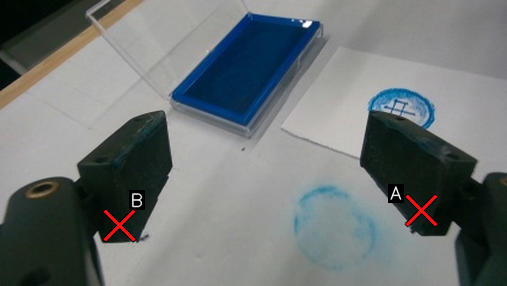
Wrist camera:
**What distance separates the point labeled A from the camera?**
approx. 6.9 cm

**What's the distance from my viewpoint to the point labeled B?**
approx. 7.2 cm

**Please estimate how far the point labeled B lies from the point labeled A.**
approx. 8.3 cm

